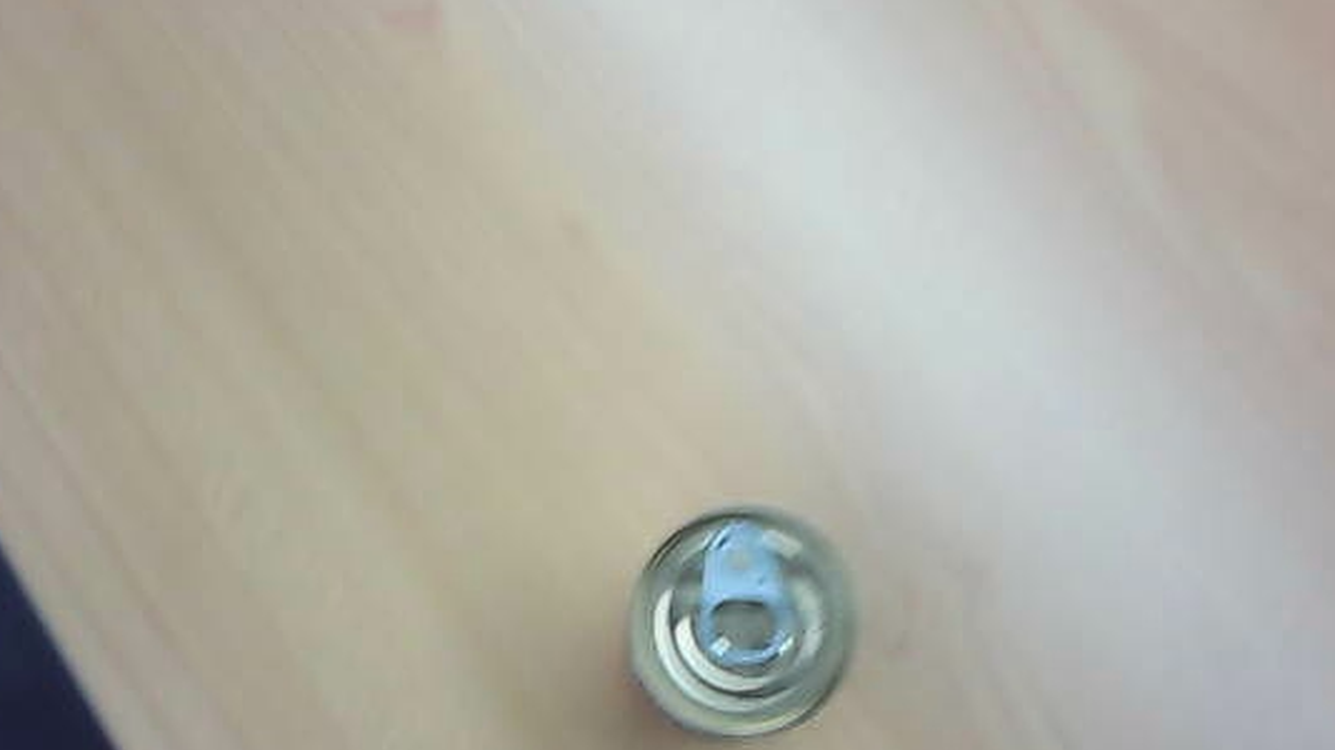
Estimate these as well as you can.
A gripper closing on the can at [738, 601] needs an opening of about 0.054 m.
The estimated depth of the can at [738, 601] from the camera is 0.273 m.
